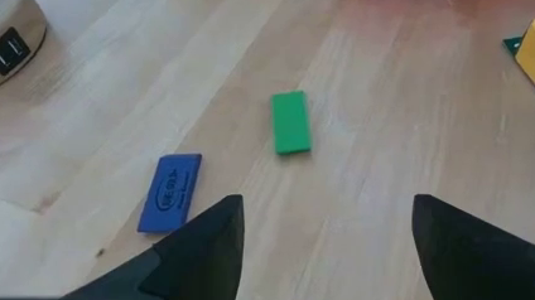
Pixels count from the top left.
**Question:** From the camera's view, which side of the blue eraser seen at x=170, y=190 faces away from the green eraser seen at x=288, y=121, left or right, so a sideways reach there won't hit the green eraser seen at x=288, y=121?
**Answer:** left

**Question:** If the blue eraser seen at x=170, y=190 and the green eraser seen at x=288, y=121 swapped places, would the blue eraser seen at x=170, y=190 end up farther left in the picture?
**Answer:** no

